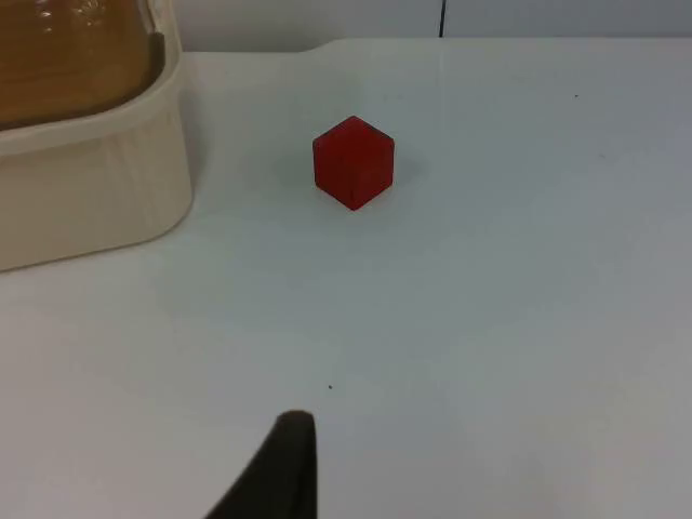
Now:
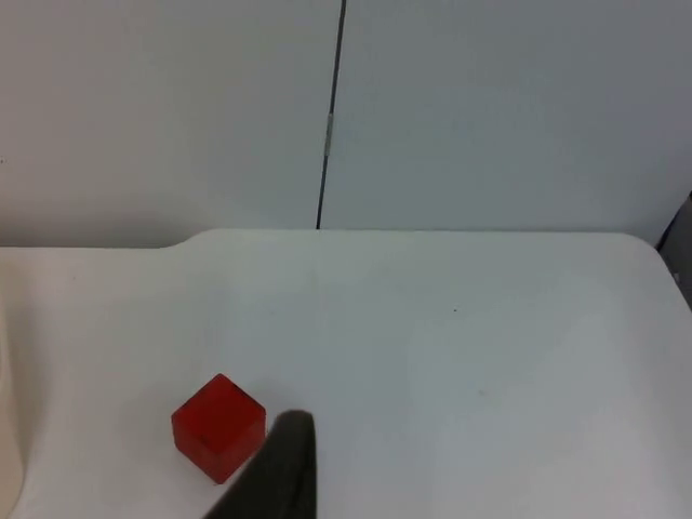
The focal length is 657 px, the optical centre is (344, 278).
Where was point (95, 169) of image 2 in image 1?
out of view
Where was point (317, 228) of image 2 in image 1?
[440, 36]
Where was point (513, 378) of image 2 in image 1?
[634, 146]
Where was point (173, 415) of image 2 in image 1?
[314, 144]
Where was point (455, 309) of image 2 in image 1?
[577, 96]
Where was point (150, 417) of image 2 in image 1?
[294, 165]
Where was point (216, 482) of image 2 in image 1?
[351, 209]
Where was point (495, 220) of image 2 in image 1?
[621, 21]
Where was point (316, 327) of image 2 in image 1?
[440, 108]
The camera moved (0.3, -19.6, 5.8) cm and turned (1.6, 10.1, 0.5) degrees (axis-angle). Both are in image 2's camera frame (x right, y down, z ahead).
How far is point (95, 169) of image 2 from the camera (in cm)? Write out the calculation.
In image 1: out of view, so can't triangulate
Depth ≈ 60.3 cm
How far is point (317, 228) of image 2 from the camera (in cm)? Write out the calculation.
In image 1: (440, 36)
Lens distortion: small
With the camera's turn undone = (440, 36) rotated by (-1.6, -10.1, -0.5) degrees = (321, 59)
Shift in y = 59 - 228 = -169 px
Pixels from centre = 59 - 278 = -219 px
Depth = (focal length · move down - pixels from centre · move ahead) / shift = (657 · (-19.6) - (-219) · 5.8) / (-169) = (-12877.2 - (-1270.2)) / (-169) = -11607 / (-169) = 68.7 cm
